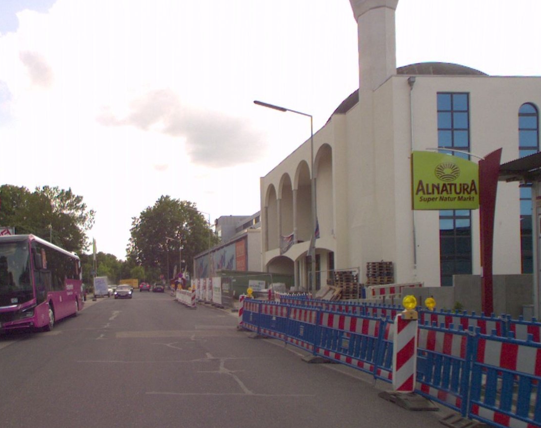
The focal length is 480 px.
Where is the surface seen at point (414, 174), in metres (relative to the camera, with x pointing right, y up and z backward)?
(3.94, 1.01, -15.50)

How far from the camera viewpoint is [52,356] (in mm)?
8999

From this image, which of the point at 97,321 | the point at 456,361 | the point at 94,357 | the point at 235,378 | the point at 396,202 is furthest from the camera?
the point at 396,202

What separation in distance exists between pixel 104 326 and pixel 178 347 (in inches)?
227

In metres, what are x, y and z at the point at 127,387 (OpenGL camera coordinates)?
(-2.05, -2.44, -6.34)

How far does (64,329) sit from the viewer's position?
14586 mm

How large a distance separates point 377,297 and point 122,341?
10.2m

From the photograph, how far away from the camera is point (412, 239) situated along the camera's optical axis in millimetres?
26226

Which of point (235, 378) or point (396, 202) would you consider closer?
point (235, 378)

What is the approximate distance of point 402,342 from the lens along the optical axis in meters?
6.82

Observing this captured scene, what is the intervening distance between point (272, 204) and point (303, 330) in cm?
3793

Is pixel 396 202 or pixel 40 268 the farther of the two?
pixel 396 202

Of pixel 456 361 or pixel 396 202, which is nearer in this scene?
pixel 456 361

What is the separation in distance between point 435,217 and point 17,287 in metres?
20.8

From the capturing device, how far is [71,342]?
442 inches

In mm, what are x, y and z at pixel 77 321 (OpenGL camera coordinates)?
(-7631, -4120, -17343)

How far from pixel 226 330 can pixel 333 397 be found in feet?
29.9

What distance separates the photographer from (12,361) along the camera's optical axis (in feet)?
27.3

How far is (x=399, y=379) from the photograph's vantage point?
22.2ft

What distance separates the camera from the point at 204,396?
20.1 ft

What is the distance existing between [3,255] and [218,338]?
6.91 meters

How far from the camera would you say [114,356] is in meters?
9.14

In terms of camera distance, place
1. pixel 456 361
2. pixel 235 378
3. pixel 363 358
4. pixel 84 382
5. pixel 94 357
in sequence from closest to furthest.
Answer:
1. pixel 456 361
2. pixel 84 382
3. pixel 235 378
4. pixel 363 358
5. pixel 94 357
